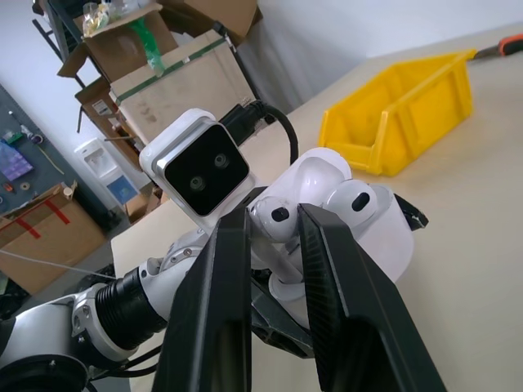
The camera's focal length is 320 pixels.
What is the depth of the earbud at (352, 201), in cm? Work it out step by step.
True size ≈ 1.5 cm
Edges: (335, 189), (372, 215)
Apparent size = √((372 − 335)² + (215 − 189)²) = 45 px
Depth = focal length × true size / apparent size = 320 × 1.5 / 45 = 10.7 cm
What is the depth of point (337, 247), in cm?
7.2
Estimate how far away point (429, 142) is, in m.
0.385
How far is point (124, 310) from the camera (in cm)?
25.1
